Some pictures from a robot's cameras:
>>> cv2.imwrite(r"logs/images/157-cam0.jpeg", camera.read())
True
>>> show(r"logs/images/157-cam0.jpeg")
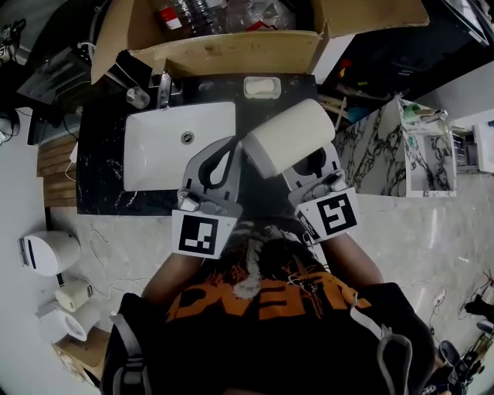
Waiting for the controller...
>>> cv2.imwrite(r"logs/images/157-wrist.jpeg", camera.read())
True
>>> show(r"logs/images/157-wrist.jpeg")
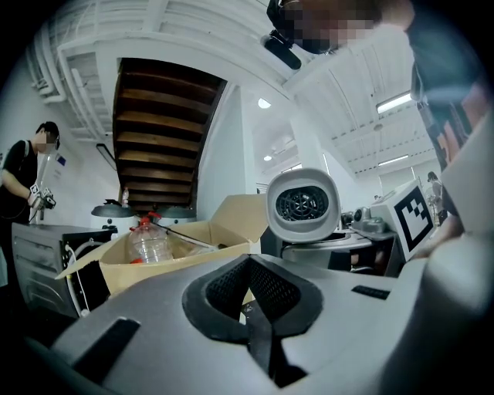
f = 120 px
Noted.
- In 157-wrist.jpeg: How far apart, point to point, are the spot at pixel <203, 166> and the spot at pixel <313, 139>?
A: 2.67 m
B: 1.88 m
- B: 1.88 m
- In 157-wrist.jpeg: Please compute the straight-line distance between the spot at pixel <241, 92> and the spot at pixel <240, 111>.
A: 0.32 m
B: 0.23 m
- A: 0.32 m
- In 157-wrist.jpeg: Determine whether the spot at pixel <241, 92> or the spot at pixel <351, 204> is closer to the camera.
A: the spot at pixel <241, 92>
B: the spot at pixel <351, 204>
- A: the spot at pixel <241, 92>
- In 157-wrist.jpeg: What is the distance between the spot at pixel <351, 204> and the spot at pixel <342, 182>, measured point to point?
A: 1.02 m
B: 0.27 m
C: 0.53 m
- A: 1.02 m
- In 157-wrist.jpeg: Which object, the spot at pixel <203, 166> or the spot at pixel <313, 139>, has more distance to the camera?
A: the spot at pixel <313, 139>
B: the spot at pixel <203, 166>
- B: the spot at pixel <203, 166>
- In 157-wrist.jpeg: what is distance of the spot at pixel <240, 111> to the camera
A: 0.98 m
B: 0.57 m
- A: 0.98 m
